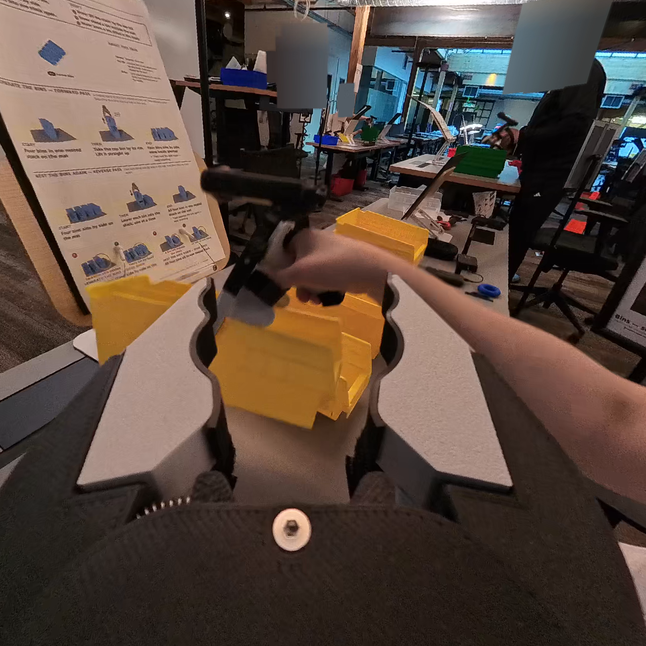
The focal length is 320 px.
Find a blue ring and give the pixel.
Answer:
(488, 289)

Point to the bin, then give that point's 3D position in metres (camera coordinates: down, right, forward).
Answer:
[275,369], at (0.047, -0.050, 0.334)

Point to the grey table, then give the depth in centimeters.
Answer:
(283,462), 45.6 centimeters

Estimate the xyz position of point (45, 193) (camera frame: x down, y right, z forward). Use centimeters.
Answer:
(-16.6, -35.4, 38.0)

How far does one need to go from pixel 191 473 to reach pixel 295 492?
40.0cm

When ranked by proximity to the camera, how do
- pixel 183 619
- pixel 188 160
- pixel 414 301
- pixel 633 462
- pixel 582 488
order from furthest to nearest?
pixel 188 160
pixel 633 462
pixel 414 301
pixel 582 488
pixel 183 619

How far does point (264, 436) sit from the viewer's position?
485 mm

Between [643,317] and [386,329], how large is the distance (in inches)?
38.96

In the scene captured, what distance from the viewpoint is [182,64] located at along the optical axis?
4.520m

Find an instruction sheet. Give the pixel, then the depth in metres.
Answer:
(83, 128), 0.411 metres

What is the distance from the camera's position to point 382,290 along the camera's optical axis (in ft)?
1.021

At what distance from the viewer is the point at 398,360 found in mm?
90

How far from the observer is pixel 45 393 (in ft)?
1.585

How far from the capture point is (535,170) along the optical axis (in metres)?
1.929

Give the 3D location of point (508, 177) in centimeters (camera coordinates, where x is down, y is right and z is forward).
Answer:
(-92.0, 115.7, 206.4)

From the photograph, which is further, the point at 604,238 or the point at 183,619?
the point at 604,238

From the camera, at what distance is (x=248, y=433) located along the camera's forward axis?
1.590 ft

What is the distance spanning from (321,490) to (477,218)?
182.7cm

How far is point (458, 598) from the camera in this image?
0.047 m

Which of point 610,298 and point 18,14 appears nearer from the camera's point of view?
point 18,14

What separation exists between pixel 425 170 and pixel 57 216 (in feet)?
6.758
